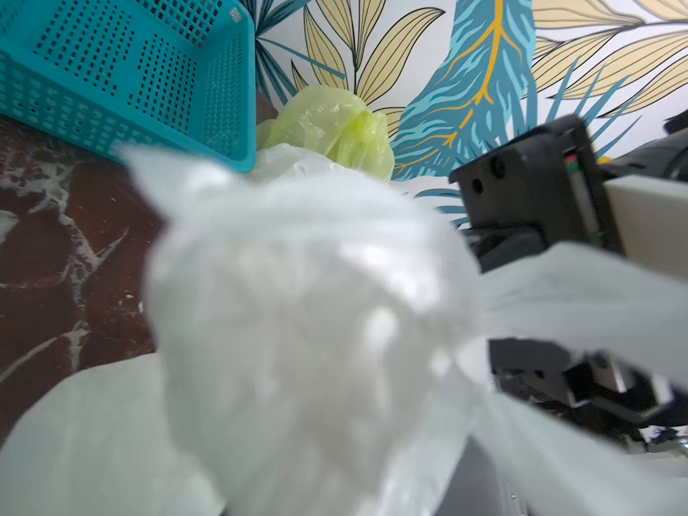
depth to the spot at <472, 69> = 589 mm.
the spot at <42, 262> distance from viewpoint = 246 mm.
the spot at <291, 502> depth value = 70 mm.
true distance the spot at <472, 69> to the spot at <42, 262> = 699 mm.
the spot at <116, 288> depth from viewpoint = 282 mm.
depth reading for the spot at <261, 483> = 67 mm.
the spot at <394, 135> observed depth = 688 mm.
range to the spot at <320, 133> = 471 mm.
